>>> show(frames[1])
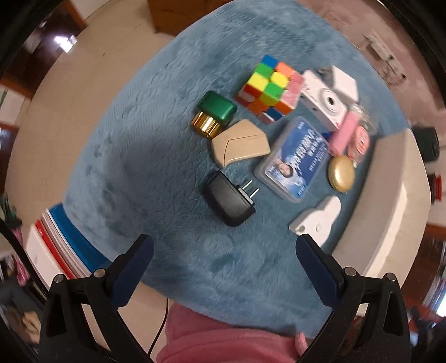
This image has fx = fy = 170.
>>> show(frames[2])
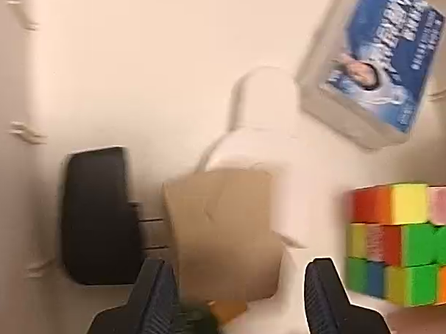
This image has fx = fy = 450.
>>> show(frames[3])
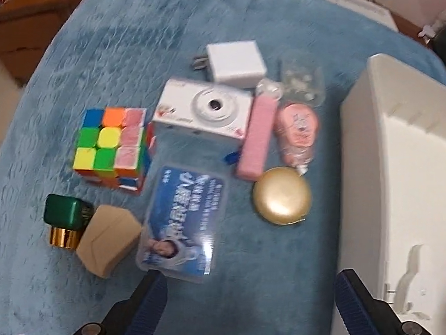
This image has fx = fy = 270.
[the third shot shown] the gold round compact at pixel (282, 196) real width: 5.6cm.
